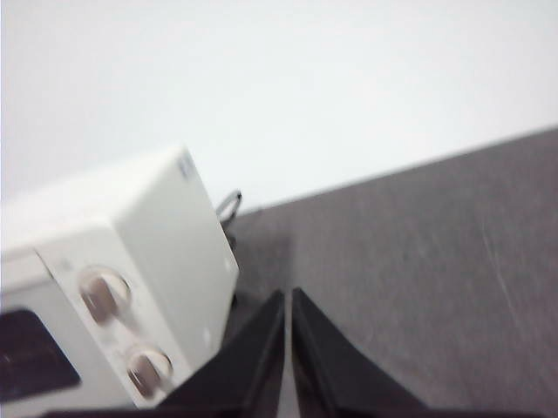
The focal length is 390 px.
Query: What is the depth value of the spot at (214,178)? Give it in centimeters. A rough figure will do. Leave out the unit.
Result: 75
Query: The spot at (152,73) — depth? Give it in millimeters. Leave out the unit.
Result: 676
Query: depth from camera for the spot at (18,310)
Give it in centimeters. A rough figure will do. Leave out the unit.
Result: 31
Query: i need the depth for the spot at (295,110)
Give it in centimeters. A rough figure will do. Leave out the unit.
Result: 69
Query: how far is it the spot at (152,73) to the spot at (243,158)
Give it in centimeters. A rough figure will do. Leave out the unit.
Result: 21
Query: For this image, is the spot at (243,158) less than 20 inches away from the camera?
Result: no
